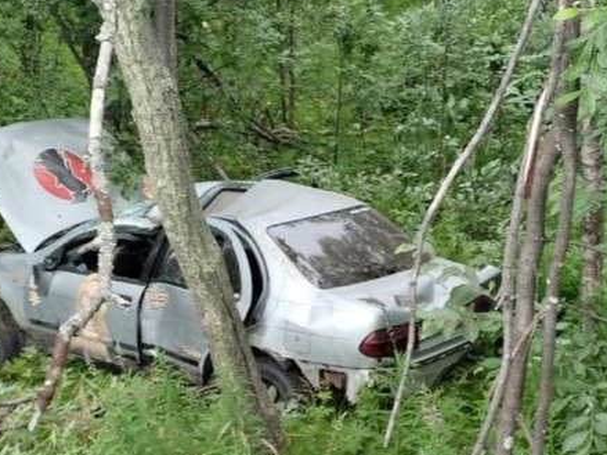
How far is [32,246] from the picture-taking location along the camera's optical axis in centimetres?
796

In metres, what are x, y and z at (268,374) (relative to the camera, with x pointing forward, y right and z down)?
(6.94, -0.23, 0.99)

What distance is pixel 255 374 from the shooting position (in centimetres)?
571

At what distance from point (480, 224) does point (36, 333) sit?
13.6 feet

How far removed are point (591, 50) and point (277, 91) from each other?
34.1ft

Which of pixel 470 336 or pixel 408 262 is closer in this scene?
pixel 470 336

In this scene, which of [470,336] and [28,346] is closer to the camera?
[470,336]

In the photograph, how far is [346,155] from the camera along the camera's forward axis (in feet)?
40.3

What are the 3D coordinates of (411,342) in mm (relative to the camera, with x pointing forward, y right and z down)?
(2558, 268, 285)

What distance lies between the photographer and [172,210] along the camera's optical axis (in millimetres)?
5403

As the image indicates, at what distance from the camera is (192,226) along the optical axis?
5468 mm

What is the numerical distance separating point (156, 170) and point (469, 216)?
16.5 feet

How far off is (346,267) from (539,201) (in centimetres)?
483

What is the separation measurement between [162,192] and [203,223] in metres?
0.30

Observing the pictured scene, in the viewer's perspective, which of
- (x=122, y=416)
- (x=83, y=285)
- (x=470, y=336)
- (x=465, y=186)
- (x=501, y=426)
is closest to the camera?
(x=501, y=426)

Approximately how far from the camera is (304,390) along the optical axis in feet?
22.1

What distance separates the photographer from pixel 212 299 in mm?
5550

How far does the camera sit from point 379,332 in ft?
21.2

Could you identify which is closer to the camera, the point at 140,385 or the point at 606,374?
the point at 606,374

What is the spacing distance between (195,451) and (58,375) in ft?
7.71

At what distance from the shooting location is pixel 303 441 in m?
5.80

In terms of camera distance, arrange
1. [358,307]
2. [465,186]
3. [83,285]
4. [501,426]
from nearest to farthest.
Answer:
[501,426]
[358,307]
[83,285]
[465,186]

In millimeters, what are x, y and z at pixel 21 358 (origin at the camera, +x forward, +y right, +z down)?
(7911, -2157, 1005)
